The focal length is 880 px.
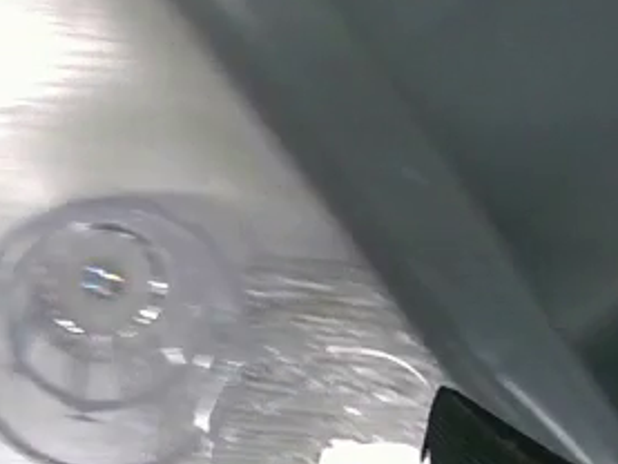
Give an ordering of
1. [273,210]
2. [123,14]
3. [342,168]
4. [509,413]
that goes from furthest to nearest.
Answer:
[273,210] → [123,14] → [509,413] → [342,168]

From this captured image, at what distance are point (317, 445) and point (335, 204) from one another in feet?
0.60

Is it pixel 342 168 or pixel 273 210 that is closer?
pixel 342 168

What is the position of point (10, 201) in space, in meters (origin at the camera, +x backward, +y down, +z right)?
(-0.317, -0.011, -0.111)

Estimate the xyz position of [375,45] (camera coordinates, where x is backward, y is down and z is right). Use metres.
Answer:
(-0.337, -0.069, 0.024)

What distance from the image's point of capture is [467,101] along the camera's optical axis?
0.35m

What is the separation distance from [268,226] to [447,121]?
79mm

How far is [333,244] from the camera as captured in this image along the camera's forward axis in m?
0.35

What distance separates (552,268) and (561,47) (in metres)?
0.09

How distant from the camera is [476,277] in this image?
0.680 ft

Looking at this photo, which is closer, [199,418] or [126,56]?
[126,56]

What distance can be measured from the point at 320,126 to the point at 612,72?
0.21 metres

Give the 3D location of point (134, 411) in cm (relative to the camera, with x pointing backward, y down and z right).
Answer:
(-34.0, 7.1, -6.9)

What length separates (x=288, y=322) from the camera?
34.9cm

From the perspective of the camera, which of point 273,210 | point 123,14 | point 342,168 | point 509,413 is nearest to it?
point 342,168

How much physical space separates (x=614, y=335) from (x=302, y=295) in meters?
0.12

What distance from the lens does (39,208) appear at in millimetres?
320

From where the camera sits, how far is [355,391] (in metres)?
0.36

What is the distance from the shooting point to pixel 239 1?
0.605ft

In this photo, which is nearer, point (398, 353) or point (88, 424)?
point (88, 424)

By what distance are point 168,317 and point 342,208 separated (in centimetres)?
15.4

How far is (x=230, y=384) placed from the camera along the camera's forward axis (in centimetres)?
34.8

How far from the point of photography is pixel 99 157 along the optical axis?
0.32 meters
